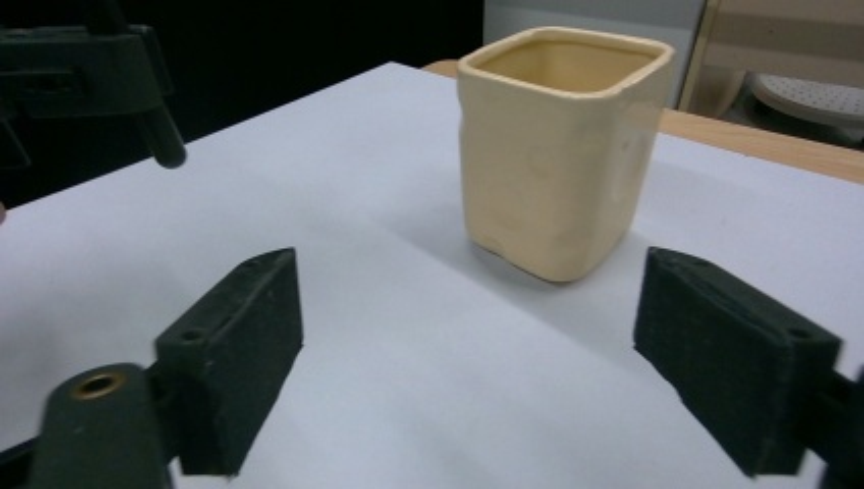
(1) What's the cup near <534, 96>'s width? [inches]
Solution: 3.8 in
